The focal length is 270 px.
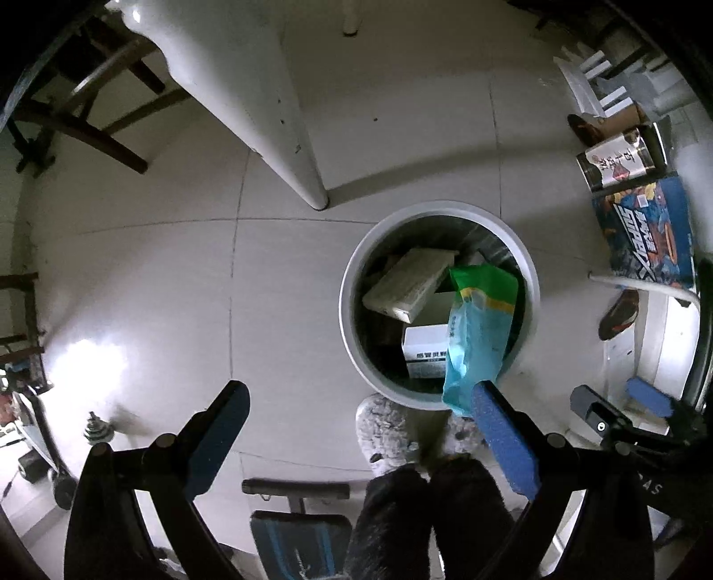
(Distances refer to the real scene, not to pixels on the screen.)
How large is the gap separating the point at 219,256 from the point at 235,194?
148 millimetres

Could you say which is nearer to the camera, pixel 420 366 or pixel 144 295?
pixel 420 366

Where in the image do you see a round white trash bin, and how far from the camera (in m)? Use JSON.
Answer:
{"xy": [352, 321], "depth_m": 0.311}

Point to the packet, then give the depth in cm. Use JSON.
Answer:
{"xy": [479, 330], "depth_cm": 27.6}

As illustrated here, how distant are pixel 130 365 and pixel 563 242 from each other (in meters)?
1.26

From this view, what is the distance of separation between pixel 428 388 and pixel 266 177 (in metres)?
0.54

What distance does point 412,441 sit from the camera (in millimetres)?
514

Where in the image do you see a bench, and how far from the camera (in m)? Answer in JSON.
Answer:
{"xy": [294, 531], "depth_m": 0.530}

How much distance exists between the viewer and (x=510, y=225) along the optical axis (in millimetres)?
547

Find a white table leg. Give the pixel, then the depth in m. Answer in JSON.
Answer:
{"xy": [285, 143], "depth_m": 0.234}

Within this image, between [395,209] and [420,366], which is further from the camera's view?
[395,209]

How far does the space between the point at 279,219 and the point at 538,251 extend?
0.61 m

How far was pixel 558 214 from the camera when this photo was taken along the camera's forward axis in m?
0.54

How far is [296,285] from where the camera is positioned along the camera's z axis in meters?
0.56

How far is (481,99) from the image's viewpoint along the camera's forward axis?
51.5 cm

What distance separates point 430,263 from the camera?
1.135ft

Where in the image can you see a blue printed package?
[651, 228]

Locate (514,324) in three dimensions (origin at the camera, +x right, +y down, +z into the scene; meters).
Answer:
(0.211, 0.028, 0.329)

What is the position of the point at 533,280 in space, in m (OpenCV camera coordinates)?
(0.217, -0.028, 0.290)

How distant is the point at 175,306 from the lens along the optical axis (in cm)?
57.1

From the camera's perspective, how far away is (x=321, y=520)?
54.6cm
